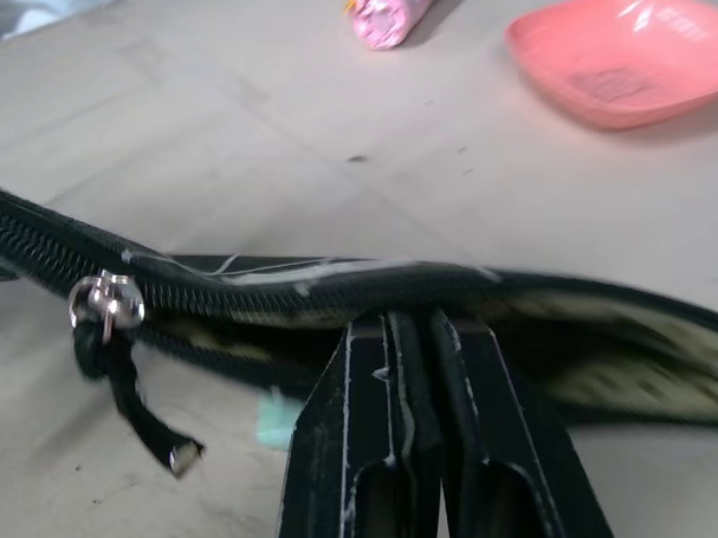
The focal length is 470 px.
From this vantage point, how far off is point 366,5? (in centimetres)
36.0
Find the depth of point 609,97. (in centimetres)
29.9
how far apart point 609,97 and point 204,203
(in centimetres)
26.8
the depth at point 502,203? (in centimetres)
26.4
